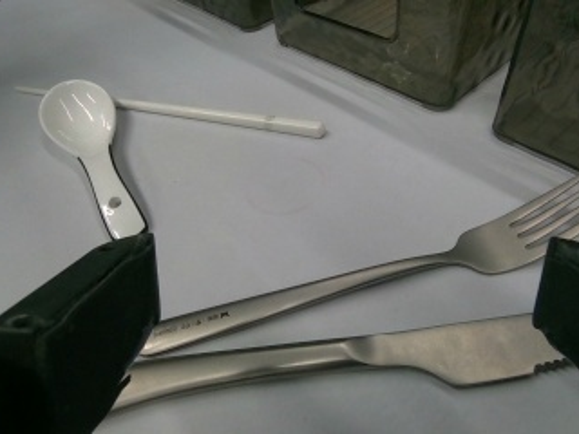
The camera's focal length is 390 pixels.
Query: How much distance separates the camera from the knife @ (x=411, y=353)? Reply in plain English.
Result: The camera sees the knife @ (x=411, y=353) at a depth of 13.3 centimetres.
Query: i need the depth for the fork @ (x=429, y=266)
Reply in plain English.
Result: The fork @ (x=429, y=266) sits 15.4 centimetres from the camera.
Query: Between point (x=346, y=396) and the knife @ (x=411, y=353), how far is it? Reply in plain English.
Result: The direct distance between the knife @ (x=411, y=353) and point (x=346, y=396) works out to 2.7 centimetres.
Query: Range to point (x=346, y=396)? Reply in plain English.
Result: Point (x=346, y=396) has a depth from the camera of 13.0 centimetres.
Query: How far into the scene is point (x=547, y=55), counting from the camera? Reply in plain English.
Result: The estimated depth of point (x=547, y=55) from the camera is 15.8 centimetres.
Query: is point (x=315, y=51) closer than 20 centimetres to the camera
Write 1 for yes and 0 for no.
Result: 0
